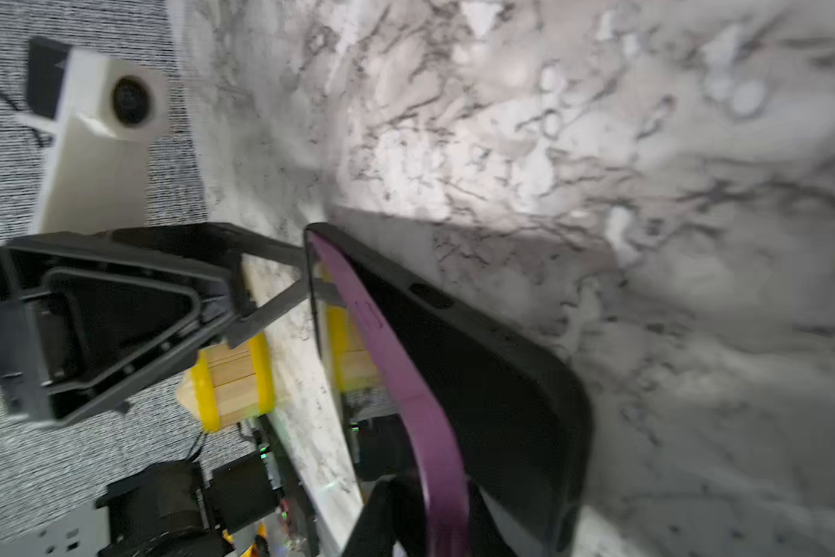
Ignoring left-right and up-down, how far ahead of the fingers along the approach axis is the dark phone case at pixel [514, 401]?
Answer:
Roughly 8 millimeters.
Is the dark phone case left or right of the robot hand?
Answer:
Right.
